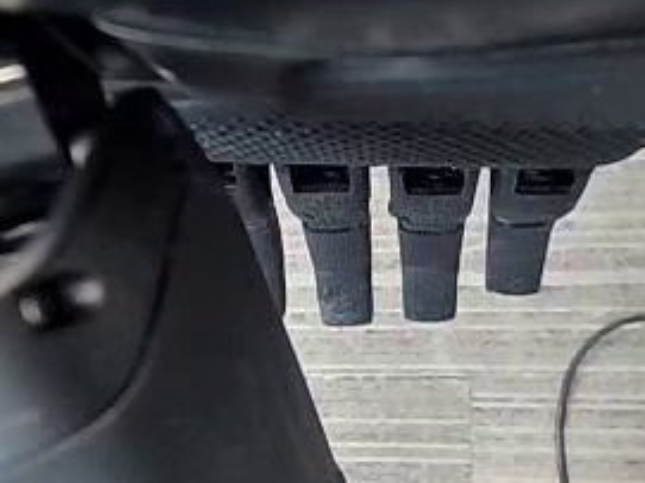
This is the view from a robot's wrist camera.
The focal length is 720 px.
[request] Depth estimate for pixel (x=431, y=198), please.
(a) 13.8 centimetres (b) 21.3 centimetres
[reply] a
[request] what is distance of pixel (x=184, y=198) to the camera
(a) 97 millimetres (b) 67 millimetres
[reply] b
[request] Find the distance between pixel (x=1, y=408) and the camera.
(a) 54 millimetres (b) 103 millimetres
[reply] a
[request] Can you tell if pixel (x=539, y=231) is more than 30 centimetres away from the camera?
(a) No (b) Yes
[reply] a
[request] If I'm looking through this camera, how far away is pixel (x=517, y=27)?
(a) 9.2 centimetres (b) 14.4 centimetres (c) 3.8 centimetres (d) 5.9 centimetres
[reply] d
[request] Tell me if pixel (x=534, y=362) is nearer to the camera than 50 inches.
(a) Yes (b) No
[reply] a
